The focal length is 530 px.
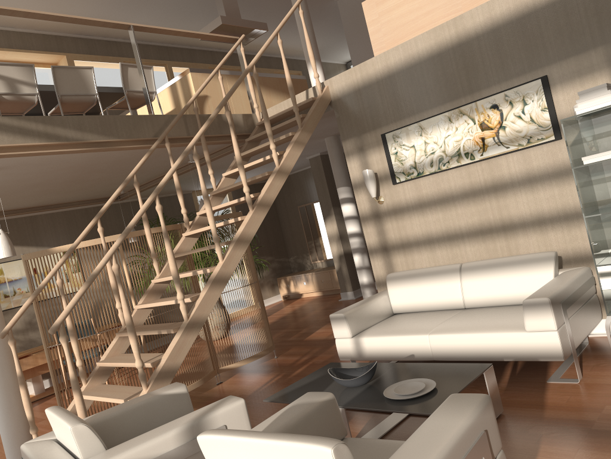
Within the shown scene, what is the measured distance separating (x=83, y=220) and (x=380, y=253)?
16.1ft

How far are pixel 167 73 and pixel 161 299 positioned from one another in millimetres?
6249

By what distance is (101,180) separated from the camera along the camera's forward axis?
6.60m

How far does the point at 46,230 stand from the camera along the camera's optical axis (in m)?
7.54

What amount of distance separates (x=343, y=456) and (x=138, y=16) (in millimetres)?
8291

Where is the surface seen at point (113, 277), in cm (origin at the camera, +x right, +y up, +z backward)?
(-158, -39, -437)

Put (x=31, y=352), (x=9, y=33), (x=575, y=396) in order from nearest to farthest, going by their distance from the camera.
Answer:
(x=575, y=396)
(x=31, y=352)
(x=9, y=33)

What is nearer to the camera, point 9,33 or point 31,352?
point 31,352

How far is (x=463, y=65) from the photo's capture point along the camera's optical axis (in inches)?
172

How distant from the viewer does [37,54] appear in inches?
310

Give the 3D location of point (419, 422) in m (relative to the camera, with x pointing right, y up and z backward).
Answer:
(0.69, -1.18, -3.22)

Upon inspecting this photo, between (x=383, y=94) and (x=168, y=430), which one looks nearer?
(x=168, y=430)

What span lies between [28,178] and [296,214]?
5.73 m

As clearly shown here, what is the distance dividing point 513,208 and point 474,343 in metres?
1.35

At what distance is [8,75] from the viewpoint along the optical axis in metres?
5.04

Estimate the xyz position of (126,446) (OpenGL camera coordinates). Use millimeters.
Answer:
(-783, -945, -2311)

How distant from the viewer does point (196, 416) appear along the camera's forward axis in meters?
2.48

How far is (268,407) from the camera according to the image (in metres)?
4.20

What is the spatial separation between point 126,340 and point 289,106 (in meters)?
2.93

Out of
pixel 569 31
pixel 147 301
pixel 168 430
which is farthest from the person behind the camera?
pixel 147 301

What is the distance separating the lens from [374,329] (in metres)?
4.22

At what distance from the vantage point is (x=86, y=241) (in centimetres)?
446
